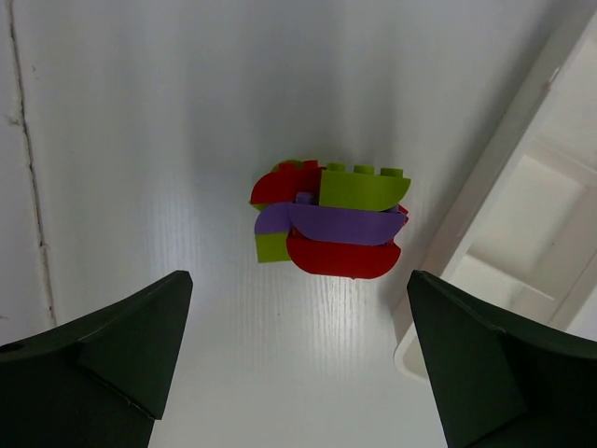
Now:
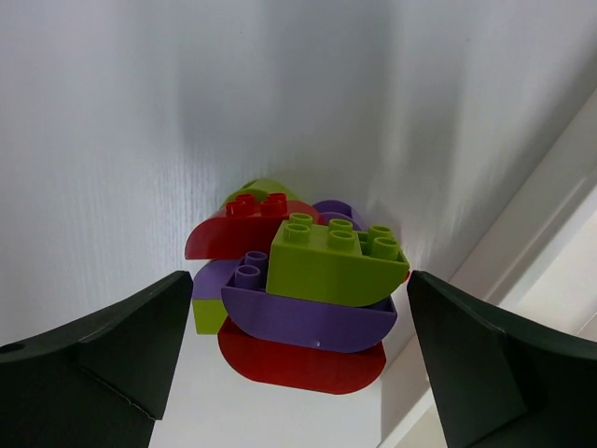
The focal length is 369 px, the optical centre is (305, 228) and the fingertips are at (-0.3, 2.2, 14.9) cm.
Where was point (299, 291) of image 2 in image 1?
[340, 202]
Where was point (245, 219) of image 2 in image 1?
[293, 171]
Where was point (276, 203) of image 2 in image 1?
[313, 161]
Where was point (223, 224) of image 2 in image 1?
[278, 175]
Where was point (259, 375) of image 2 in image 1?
[316, 269]
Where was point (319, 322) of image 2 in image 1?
[355, 224]
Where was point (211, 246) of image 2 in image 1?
[270, 192]
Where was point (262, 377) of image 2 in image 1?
[317, 270]
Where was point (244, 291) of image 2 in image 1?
[305, 206]
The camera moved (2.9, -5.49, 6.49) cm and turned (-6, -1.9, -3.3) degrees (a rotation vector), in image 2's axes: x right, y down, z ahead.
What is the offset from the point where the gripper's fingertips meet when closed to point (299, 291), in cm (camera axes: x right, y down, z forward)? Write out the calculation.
Match in image 1: (340, 202)
Lens distortion: small
With the camera's turn undone = (340, 202) rotated by (6, 1.9, 3.3) degrees = (356, 165)
Disparity in y = 165 - 291 = -126 px
Pixels from centre = 165 - 228 = -63 px
Depth = (focal length × move down - pixels from centre × move ahead) / disparity = (369 × (-5.49) - (-63) × 6.49) / (-126) = (-2025.81 - (-408.87)) / (-126) = -1616.94 / (-126) = 12.8 cm
Right of the camera = (x - centre x) × depth / focal length = (299 - 305) × 12.8 / 369 = -0.2 cm
Down from the camera = (y - centre y) × depth / focal length = (291 - 228) × 12.8 / 369 = 2.2 cm
Offset = (right, down, depth) - fingertips = (-0.2, 2.2, 12.8) - (-0.3, 2.2, 14.9) = (0.1, 0.0, -2.1) cm
Between the fingers? maybe
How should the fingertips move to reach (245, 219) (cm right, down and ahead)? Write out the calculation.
Match in image 1: (293, 171)
Lens distortion: small
With the camera's turn undone = (293, 171) rotated by (6, 1.9, 3.3) degrees = (310, 130)
Disparity in y = 130 - 219 = -89 px
Pixels from centre = 130 - 228 = -98 px
Depth = (focal length × move down - pixels from centre × move ahead) / disparity = (369 × (-5.49) - (-98) × 6.49) / (-89) = (-2025.81 - (-636.02)) / (-89) = -1389.79 / (-89) = 15.6 cm
Right of the camera = (x - centre x) × depth / focal length = (245 - 305) × 15.6 / 369 = -2.5 cm
Down from the camera = (y - centre y) × depth / focal length = (219 - 228) × 15.6 / 369 = -0.4 cm
Offset = (right, down, depth) - fingertips = (-2.5, -0.4, 15.6) - (-0.3, 2.2, 14.9) = (-2.2, -2.6, 0.7) cm
Between the fingers? no
